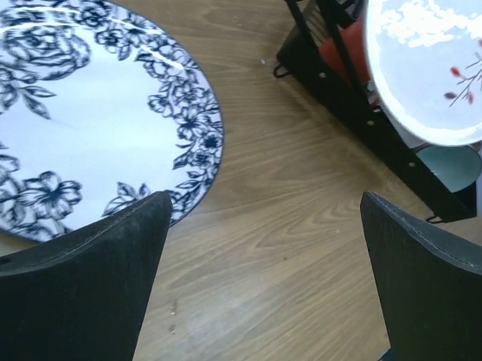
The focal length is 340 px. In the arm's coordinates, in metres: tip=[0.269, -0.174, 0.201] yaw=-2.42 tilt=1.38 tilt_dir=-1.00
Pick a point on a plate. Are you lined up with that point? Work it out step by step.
Plate: at (110, 118)
Where the gripper would land if lowered vertically: (136, 257)
Error right in the picture ≈ -0.048 m
Error up in the picture ≈ 0.104 m
Picture right, in the arm's axes = (cos(yaw), sin(yaw)) = (cos(-2.42), sin(-2.42)) = (-0.751, -0.661)
Picture up, in the arm's axes = (-sin(yaw), cos(yaw)) = (0.661, -0.751)
Move = error right · picture right + error up · picture up = -0.048 · (-0.751, -0.661) + 0.104 · (0.661, -0.751) = (0.105, -0.046) m
New position = tip + move = (0.269, -0.174) + (0.105, -0.046) = (0.374, -0.220) m
Distance to move = √(0.105² + (-0.046)²) = 0.115 m
Lined up (within 0.02 m)? 0.115 ≥ 0.02, so no
